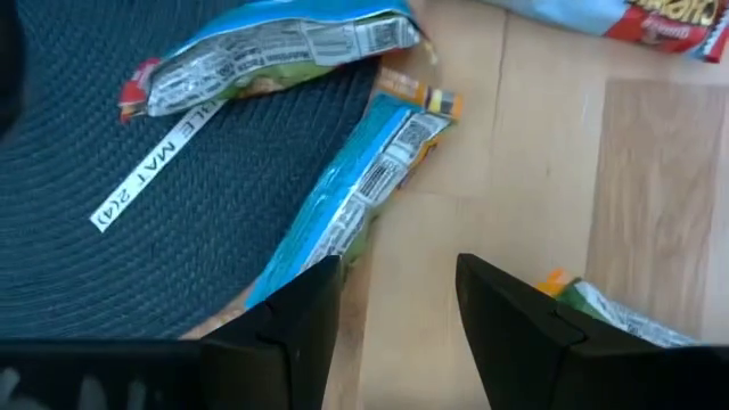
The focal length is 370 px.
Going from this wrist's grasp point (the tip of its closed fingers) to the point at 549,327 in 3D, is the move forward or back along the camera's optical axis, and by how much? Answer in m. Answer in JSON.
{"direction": "back", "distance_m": 0.046}

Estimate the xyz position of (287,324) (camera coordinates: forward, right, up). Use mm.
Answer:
(65, -14, -20)

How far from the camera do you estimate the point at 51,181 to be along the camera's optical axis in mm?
171

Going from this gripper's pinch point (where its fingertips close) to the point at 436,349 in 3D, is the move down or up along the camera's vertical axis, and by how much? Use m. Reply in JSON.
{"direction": "down", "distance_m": 0.040}

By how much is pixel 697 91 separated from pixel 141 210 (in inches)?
9.56

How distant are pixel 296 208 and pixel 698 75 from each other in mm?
175

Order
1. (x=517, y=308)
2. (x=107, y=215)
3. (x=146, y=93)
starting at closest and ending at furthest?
(x=517, y=308), (x=146, y=93), (x=107, y=215)

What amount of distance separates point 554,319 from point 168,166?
0.537ft

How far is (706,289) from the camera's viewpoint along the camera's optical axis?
147 millimetres

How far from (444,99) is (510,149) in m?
0.040

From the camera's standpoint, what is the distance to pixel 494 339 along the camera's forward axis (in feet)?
0.264

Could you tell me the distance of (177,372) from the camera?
0.035m

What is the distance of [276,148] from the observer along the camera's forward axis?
0.531ft

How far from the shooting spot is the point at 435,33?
6.24 inches

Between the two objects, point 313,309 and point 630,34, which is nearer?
point 313,309

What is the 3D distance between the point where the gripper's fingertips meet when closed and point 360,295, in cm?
5.4

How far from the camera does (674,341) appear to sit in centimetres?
13.4

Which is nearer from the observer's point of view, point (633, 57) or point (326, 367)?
point (326, 367)

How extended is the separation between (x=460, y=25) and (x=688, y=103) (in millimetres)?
98

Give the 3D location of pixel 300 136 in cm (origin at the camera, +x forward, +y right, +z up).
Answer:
(16.1, -2.9, 3.2)

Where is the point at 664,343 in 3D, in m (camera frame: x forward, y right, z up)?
(0.132, 0.108, -0.049)

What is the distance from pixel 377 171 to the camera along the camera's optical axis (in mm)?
136

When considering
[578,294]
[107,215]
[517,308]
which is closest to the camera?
[517,308]

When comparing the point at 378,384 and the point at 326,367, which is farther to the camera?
the point at 378,384

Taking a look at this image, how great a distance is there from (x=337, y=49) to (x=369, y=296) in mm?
100

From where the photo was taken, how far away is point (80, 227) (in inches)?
6.66

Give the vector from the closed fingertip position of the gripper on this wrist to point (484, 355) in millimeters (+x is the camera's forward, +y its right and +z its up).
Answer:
(-23, 18, -16)
